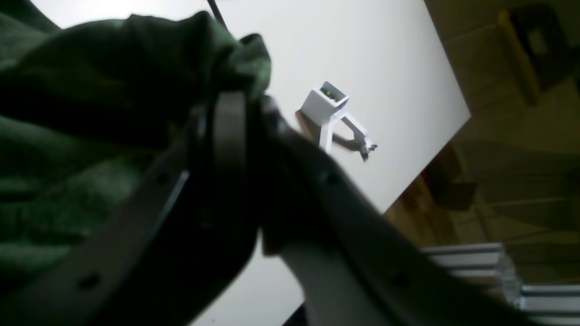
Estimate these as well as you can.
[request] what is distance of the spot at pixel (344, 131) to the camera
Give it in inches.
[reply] roughly 15.9 inches
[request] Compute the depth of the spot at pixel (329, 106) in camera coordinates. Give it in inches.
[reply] roughly 13.6 inches
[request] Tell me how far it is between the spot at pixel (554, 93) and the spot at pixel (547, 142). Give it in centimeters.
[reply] roughly 19.8 centimeters
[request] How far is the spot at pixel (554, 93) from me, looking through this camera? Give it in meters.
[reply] roughly 1.495 meters
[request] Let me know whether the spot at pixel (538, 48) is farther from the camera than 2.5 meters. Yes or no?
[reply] no
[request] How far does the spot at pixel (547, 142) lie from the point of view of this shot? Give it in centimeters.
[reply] roughly 157.0 centimeters
